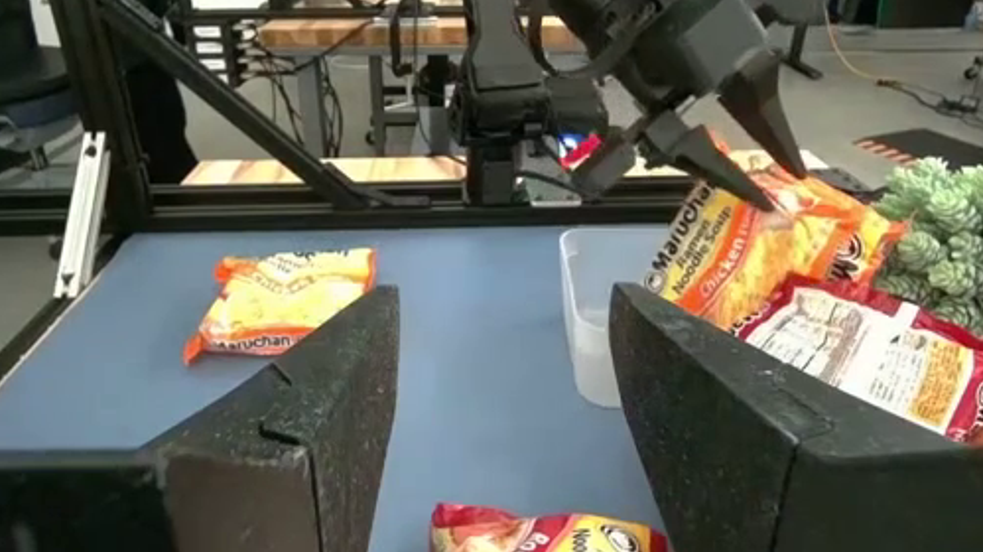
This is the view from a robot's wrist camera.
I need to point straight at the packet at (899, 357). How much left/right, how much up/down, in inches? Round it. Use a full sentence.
Relative to where the gripper currently aims, the packet at (899, 357) lies 8 inches to the right and 4 inches down.
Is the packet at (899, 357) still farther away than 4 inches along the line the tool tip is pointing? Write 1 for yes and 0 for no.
1
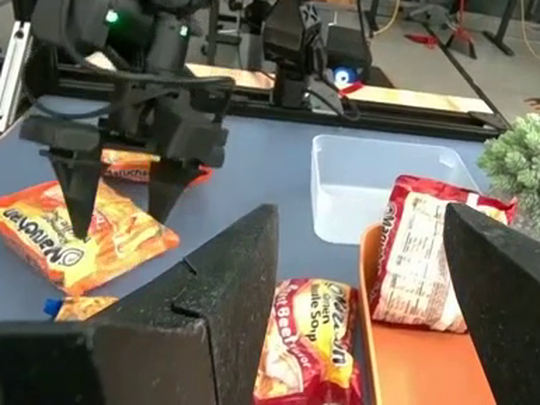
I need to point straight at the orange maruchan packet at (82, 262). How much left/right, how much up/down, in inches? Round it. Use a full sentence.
Relative to where the gripper currently aims, the orange maruchan packet at (82, 262) lies 9 inches to the left and 7 inches down.
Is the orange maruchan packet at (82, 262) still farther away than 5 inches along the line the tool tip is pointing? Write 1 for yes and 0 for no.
1
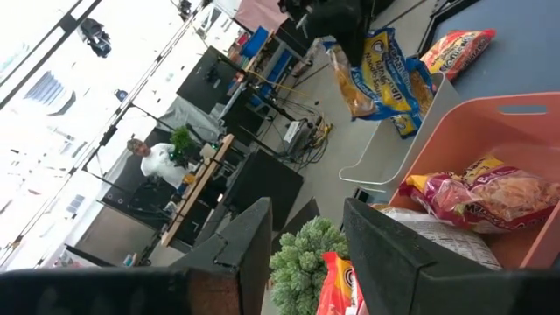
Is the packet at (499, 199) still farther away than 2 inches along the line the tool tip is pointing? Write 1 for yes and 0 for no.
1
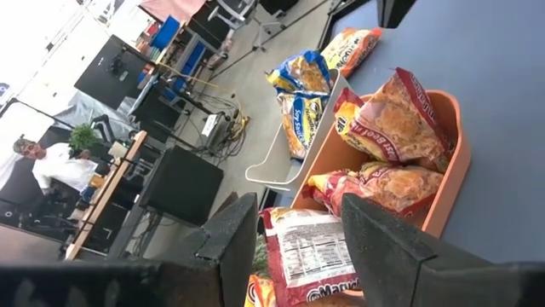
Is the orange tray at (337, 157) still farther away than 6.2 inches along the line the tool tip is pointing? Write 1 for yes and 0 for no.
1
